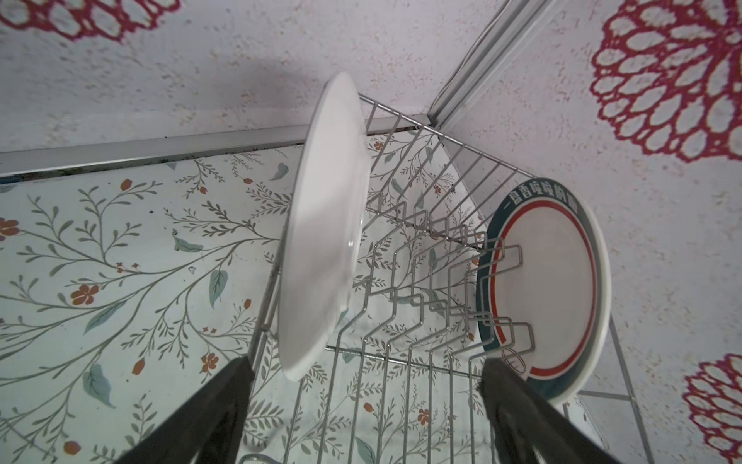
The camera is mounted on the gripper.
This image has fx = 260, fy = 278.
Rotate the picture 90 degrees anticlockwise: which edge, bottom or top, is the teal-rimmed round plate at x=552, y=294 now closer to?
top
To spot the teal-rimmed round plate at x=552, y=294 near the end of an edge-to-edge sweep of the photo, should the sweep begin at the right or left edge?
left
